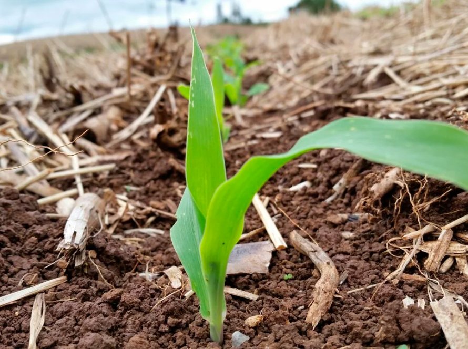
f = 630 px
Tell me which of the young corn plant at (217, 96) and the plant stem is more distant from the lens.

The young corn plant

Please determine how far apart the plant stem at (217, 302) and the leaf blade at (191, 247) are. (in metres)

0.030 m

Does a 0.02 m opening suffice to grasp the young corn plant at (217, 96) across its width? Write 1 for yes and 0 for no.

0

How long is the plant stem in reality, in metres?

0.036 m

how wide would u say the broad green leaf at (203, 135) is
(in metres)

0.015 m

